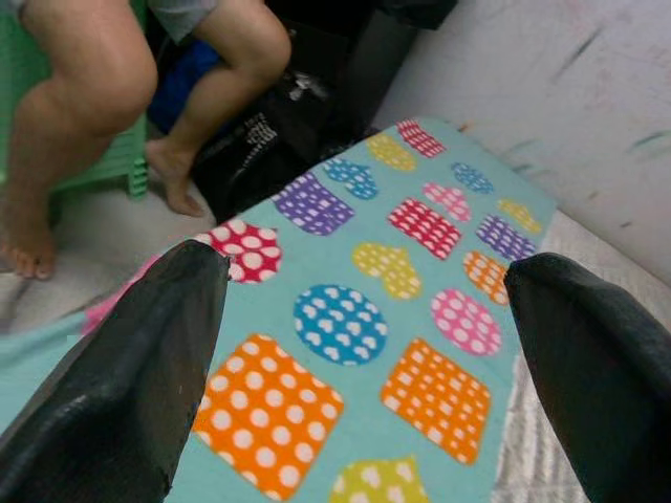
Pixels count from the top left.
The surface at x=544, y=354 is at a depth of 89 mm.
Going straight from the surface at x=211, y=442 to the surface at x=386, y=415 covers 203 mm.
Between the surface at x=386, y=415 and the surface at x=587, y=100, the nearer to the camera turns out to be the surface at x=386, y=415.
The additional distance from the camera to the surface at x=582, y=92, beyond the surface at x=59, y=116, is 516 mm.
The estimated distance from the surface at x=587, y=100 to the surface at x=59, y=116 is 1177 mm.
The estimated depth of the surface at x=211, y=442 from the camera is 395 mm.
